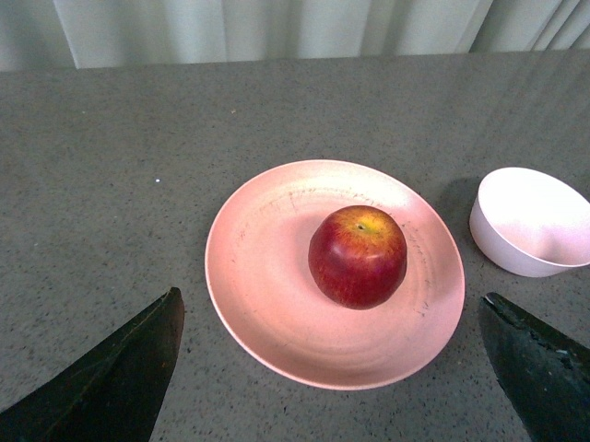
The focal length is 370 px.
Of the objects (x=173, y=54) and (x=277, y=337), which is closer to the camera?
(x=277, y=337)

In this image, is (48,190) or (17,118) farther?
(17,118)

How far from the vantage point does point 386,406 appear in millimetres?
275

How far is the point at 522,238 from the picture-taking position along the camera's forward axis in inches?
15.09

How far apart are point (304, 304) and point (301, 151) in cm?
20.0

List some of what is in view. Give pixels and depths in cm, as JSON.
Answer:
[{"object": "apple", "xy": [359, 256], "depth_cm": 26.8}]

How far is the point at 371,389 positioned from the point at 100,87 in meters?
0.49

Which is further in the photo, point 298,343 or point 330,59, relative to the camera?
point 330,59

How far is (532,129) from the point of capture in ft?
1.67

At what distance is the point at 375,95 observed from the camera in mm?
529

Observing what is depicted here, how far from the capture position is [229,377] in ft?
0.92

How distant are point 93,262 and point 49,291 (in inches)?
1.59

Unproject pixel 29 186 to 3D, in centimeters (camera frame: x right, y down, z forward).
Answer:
(-27.5, -4.1, 37.7)

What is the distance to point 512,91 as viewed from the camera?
1.853ft

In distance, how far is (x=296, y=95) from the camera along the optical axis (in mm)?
513

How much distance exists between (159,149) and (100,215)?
10.6cm

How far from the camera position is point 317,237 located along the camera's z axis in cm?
29.6

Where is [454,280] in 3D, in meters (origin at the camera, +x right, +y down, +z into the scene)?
(0.139, 0.047, 0.319)
